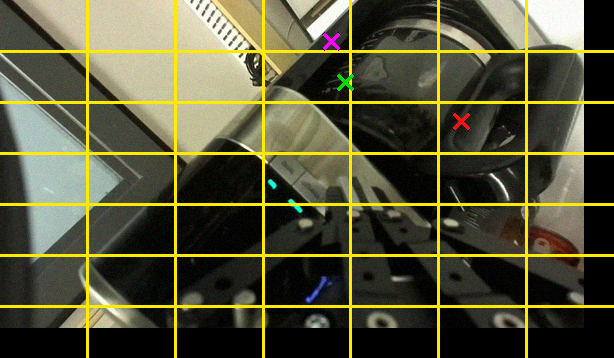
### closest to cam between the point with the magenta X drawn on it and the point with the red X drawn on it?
the point with the red X drawn on it

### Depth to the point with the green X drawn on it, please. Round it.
27 centimetres

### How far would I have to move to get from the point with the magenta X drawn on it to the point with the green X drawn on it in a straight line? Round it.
4 centimetres

